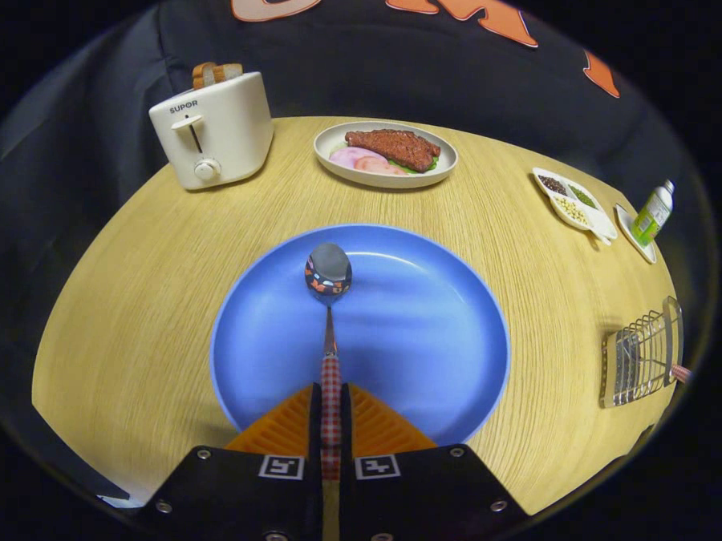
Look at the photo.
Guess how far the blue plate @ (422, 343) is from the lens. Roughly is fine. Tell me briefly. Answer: The distance from the camera to the blue plate @ (422, 343) is 185 millimetres.
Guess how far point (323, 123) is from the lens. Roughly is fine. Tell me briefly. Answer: The distance from the camera to point (323, 123) is 468 millimetres.
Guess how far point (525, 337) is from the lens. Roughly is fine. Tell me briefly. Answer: The distance from the camera to point (525, 337) is 198 millimetres.
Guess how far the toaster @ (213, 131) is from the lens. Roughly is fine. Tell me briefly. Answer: The distance from the camera to the toaster @ (213, 131) is 231 millimetres.
